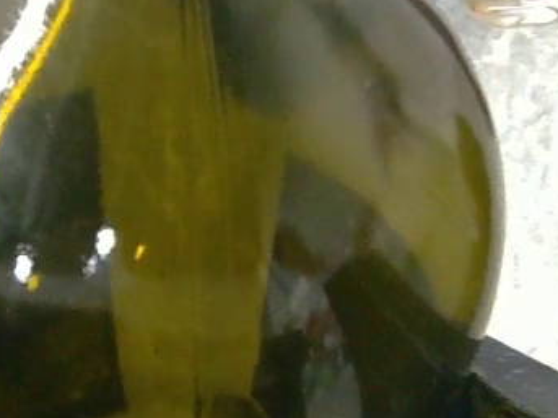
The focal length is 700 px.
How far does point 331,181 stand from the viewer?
6.8 cm

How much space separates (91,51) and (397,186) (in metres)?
0.033

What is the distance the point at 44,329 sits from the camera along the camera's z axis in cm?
6.4

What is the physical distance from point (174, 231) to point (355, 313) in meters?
0.020

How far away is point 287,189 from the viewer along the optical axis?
2.61 inches

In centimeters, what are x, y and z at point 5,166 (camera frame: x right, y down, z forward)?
(-2.5, -0.4, 6.2)

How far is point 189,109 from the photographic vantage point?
0.063 metres

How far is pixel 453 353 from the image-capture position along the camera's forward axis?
83mm

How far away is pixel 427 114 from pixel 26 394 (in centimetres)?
4.9

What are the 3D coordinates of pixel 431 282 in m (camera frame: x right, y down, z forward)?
(0.016, 0.008, 0.077)

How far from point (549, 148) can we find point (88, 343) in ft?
1.328

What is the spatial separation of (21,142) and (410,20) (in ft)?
0.139

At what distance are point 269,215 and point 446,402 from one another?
0.039 meters

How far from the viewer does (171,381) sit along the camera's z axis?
0.216ft

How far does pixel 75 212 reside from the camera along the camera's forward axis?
0.063m

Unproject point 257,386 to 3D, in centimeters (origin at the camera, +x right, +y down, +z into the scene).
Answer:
(-0.2, 1.7, 6.8)

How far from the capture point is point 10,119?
0.062 m

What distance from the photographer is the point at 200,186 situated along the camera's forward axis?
6.4cm
